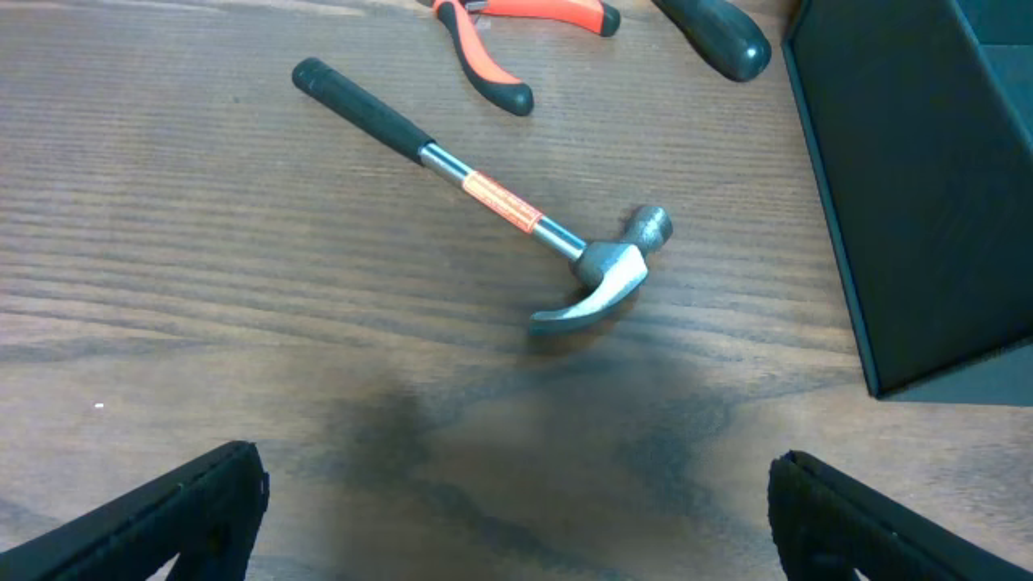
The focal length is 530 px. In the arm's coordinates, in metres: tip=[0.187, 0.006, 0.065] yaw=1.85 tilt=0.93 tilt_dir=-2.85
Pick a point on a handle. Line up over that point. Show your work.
Handle: pixel (320, 81)
Spot straight below the gripper: (519, 511)
Offset right in the picture ≈ -0.091 m
Offset up in the picture ≈ 0.177 m
Picture right, in the arm's axes = (cos(yaw), sin(yaw)) = (cos(1.85), sin(1.85)) = (-0.276, 0.961)
Picture up, in the arm's axes = (-sin(yaw), cos(yaw)) = (-0.961, -0.276)
Move = offset right · picture right + offset up · picture up = -0.091 · (-0.276, 0.961) + 0.177 · (-0.961, -0.276) = (-0.145, -0.136) m
New position = tip + move = (0.187, 0.006) + (-0.145, -0.136) = (0.042, -0.130) m
Distance to move = √((-0.145)² + (-0.136)²) = 0.199 m
Already lined up (within 0.02 m)? 0.199 ≥ 0.02, so no
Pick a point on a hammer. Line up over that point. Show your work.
Hammer: pixel (607, 263)
Spot straight below the gripper: (519, 511)
Offset right in the picture ≈ 0.031 m
Offset up in the picture ≈ 0.079 m
Picture right, in the arm's axes = (cos(yaw), sin(yaw)) = (cos(1.85), sin(1.85)) = (-0.276, 0.961)
Picture up, in the arm's axes = (-sin(yaw), cos(yaw)) = (-0.961, -0.276)
Move = offset right · picture right + offset up · picture up = 0.031 · (-0.276, 0.961) + 0.079 · (-0.961, -0.276) = (-0.084, 0.008) m
New position = tip + move = (0.187, 0.006) + (-0.084, 0.008) = (0.103, 0.014) m
Distance to move = √((-0.084)² + 0.008²) = 0.084 m
Already lined up (within 0.02 m)? 0.084 ≥ 0.02, so no
